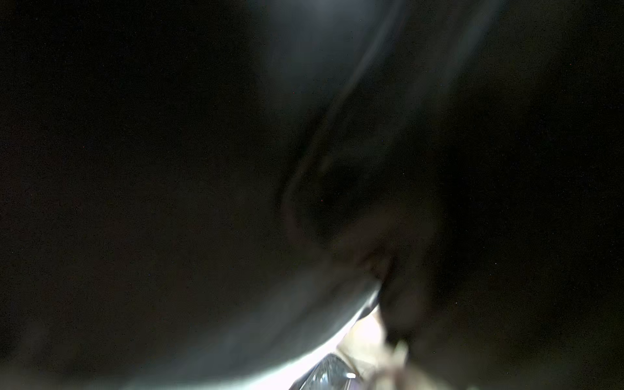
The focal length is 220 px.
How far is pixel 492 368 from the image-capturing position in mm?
66

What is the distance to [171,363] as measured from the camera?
5.6 centimetres

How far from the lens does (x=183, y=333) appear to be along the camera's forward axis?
57 mm

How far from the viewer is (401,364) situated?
8.5cm

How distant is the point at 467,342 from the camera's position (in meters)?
0.069

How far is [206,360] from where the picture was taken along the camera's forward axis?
0.059m

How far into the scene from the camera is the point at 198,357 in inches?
2.29
